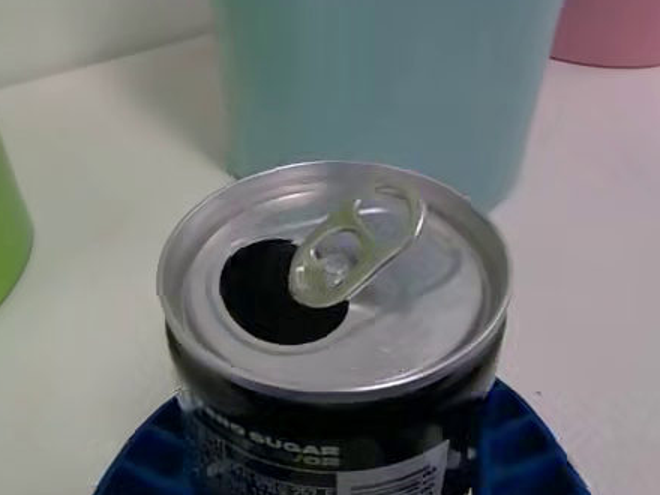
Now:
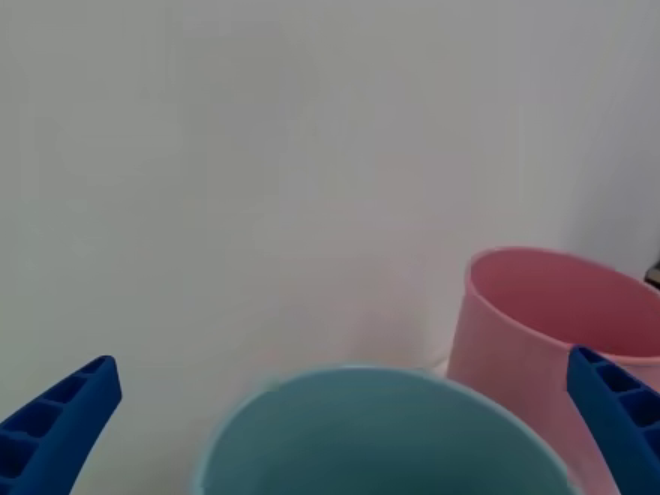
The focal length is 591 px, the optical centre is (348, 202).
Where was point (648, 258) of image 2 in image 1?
out of view
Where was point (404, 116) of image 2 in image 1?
out of view
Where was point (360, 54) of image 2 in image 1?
out of view
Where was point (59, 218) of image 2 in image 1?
out of view
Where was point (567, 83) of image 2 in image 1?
out of view
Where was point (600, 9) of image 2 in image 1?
out of view
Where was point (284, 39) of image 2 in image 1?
out of view
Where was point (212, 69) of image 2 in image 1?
out of view
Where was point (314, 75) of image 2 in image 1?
out of view
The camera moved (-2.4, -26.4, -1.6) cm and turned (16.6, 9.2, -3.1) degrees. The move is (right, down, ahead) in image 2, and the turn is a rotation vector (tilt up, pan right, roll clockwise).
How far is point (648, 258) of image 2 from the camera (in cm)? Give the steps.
In image 1: out of view, so can't triangulate
Depth by eye ≈ 129.3 cm
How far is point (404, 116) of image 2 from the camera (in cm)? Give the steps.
In image 1: out of view, so can't triangulate
Depth by eye ≈ 49.6 cm
